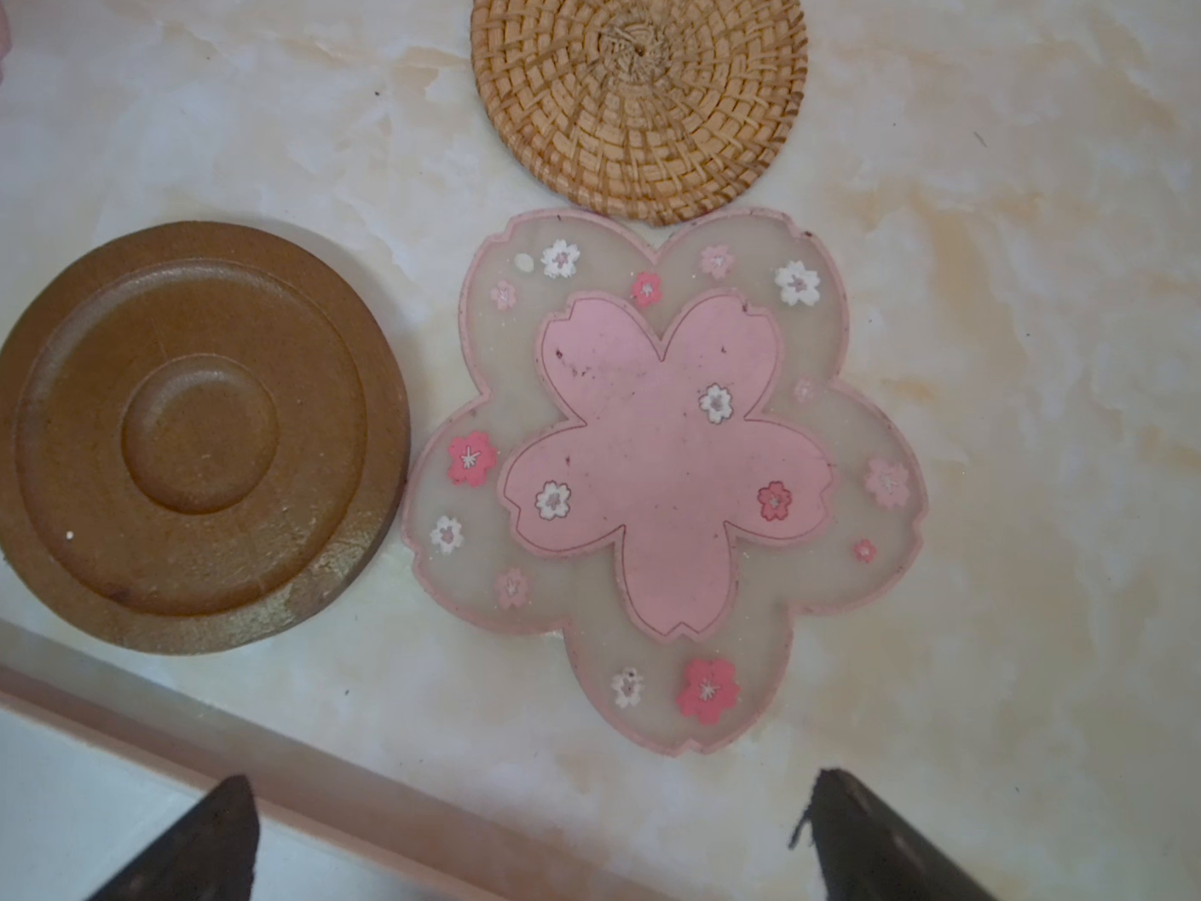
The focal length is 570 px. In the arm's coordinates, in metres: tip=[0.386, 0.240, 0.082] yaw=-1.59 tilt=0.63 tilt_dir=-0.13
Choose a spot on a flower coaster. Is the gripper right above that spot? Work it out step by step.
Flower coaster: at (665, 493)
Spot straight below the gripper: (512, 722)
Error right in the picture ≈ 0.045 m
Error up in the picture ≈ 0.061 m
Picture right, in the arm's axes = (cos(yaw), sin(yaw)) = (cos(-1.59), sin(-1.59)) = (-0.019, -1.000)
Picture up, in the arm's axes = (-sin(yaw), cos(yaw)) = (1.000, -0.019)
Move = error right × picture right + error up × picture up = 0.045 × (-0.019, -1.000) + 0.061 × (1.000, -0.019) = (0.060, -0.046) m
New position = tip + move = (0.386, 0.240) + (0.060, -0.046) = (0.446, 0.194) m
Distance to move = √(0.060² + (-0.046)²) = 0.076 m
Lined up (within 0.02 m)? 0.076 ≥ 0.02, so no
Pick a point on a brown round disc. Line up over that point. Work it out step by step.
Brown round disc: at (193, 411)
Spot straight below the gripper: (512, 722)
Error right in the picture ≈ -0.091 m
Error up in the picture ≈ 0.079 m
Picture right, in the arm's axes = (cos(yaw), sin(yaw)) = (cos(-1.59), sin(-1.59)) = (-0.019, -1.000)
Picture up, in the arm's axes = (-sin(yaw), cos(yaw)) = (1.000, -0.019)
Move = error right × picture right + error up × picture up = -0.091 × (-0.019, -1.000) + 0.079 × (1.000, -0.019) = (0.081, 0.089) m
New position = tip + move = (0.386, 0.240) + (0.081, 0.089) = (0.467, 0.329) m
Distance to move = √(0.081² + 0.089²) = 0.120 m
Already lined up (within 0.02 m)? 0.120 ≥ 0.02, so no
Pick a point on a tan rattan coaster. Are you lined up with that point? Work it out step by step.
Tan rattan coaster: at (642, 91)
Spot straight below the gripper: (512, 722)
Error right in the picture ≈ 0.039 m
Error up in the picture ≈ 0.180 m
Picture right, in the arm's axes = (cos(yaw), sin(yaw)) = (cos(-1.59), sin(-1.59)) = (-0.019, -1.000)
Picture up, in the arm's axes = (-sin(yaw), cos(yaw)) = (1.000, -0.019)
Move = error right × picture right + error up × picture up = 0.039 × (-0.019, -1.000) + 0.180 × (1.000, -0.019) = (0.179, -0.042) m
New position = tip + move = (0.386, 0.240) + (0.179, -0.042) = (0.565, 0.198) m
Distance to move = √(0.179² + (-0.042)²) = 0.184 m
Lined up (within 0.02 m)? 0.184 ≥ 0.02, so no
